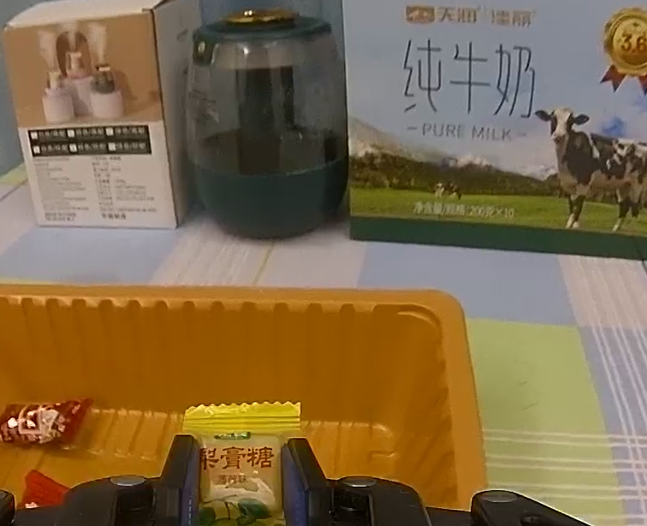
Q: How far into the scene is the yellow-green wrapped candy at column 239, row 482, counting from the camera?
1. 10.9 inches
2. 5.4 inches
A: 2.
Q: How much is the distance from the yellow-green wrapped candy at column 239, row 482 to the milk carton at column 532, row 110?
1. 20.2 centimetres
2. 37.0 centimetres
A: 2.
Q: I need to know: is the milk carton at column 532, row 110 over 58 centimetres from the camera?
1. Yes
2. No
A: 2.
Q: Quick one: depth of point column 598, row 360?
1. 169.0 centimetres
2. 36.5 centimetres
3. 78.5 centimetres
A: 2.
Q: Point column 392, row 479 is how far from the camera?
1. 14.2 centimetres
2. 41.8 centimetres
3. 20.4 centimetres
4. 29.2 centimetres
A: 4.
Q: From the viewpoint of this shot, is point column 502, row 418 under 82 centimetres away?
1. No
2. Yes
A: 2.
